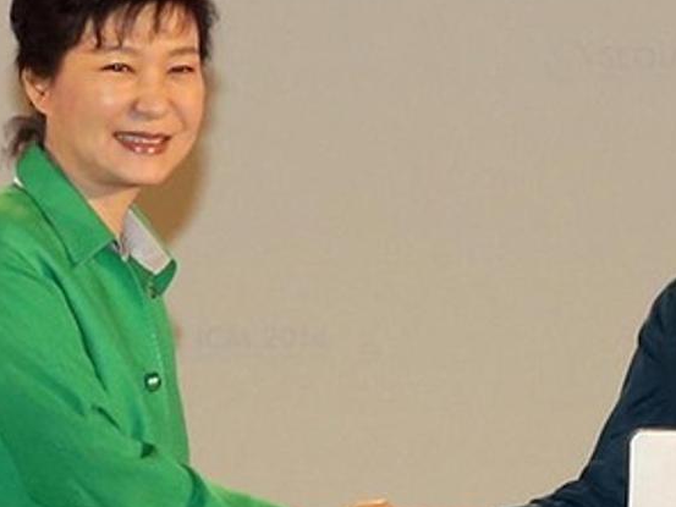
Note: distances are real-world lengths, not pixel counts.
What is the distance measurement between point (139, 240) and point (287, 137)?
4.32 metres

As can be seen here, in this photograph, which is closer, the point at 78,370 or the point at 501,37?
the point at 78,370

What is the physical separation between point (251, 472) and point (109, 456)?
4706mm

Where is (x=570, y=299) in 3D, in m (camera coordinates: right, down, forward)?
(0.43, 0.09, 9.94)

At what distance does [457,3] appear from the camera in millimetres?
9908

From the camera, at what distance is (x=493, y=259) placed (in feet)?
32.6

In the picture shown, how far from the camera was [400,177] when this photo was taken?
9.92 metres

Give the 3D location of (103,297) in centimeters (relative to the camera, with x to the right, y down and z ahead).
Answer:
(-24, 4, 542)

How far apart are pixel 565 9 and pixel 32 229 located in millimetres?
4668

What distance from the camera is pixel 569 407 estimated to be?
32.6 ft

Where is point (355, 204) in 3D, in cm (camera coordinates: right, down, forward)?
(3, -9, 992)

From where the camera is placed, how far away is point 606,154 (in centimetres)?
993

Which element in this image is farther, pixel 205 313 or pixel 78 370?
pixel 205 313

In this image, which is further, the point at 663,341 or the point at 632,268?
the point at 632,268

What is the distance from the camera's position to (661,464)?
5487 millimetres

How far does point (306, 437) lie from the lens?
9927 millimetres

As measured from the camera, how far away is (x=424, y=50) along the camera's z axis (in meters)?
9.92

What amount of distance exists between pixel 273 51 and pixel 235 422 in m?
0.69

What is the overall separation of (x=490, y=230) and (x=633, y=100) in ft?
1.18

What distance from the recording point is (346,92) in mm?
9928

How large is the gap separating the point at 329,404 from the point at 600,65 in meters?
0.81
